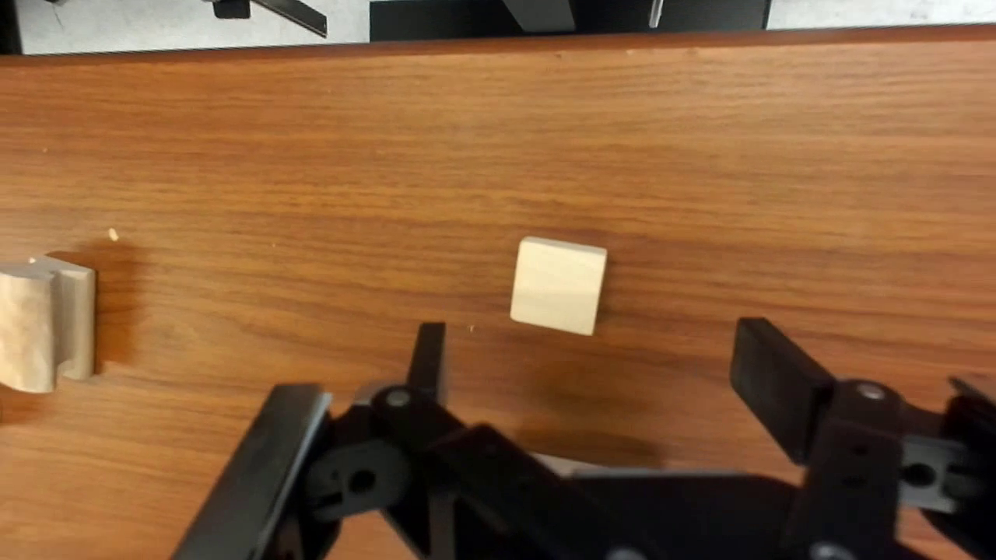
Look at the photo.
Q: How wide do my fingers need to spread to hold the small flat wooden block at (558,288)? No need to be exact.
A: 3 cm
